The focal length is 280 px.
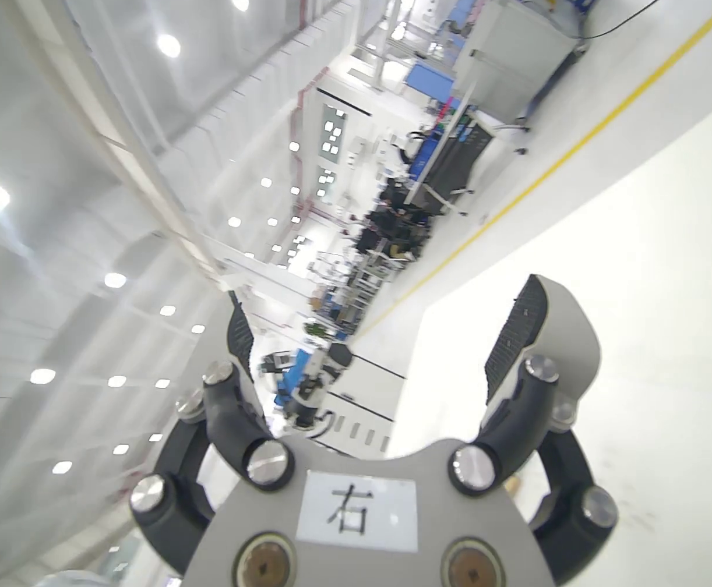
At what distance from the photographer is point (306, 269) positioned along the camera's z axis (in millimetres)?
6447

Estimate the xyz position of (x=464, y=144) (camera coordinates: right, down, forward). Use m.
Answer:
(1.189, -1.635, 2.903)

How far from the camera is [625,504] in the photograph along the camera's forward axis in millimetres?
218

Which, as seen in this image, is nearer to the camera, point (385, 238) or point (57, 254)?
point (57, 254)

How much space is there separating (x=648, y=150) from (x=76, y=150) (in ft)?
14.14

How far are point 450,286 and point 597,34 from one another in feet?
8.22

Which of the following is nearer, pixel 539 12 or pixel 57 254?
pixel 539 12

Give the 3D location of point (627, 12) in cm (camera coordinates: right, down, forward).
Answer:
(197.8, -201.8, 158.8)

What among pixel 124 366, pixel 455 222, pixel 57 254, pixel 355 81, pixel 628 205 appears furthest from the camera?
pixel 355 81

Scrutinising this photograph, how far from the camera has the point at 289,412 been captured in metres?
0.52

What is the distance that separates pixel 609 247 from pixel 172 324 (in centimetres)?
596.7

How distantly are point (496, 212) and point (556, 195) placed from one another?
2.731 ft

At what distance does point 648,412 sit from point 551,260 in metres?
0.27

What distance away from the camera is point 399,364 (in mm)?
3313

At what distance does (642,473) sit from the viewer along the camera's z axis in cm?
21.5

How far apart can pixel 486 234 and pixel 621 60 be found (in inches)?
58.92

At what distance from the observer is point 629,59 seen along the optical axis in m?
1.45

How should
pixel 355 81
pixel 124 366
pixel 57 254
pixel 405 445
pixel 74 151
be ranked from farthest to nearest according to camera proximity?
pixel 355 81 → pixel 124 366 → pixel 57 254 → pixel 74 151 → pixel 405 445

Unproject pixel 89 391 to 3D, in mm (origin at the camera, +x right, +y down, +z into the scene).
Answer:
(-3812, 1418, 3784)

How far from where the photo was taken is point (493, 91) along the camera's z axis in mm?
2619

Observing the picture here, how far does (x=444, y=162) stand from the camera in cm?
318.0

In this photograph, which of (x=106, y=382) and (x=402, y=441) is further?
(x=106, y=382)

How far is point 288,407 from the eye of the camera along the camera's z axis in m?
0.52
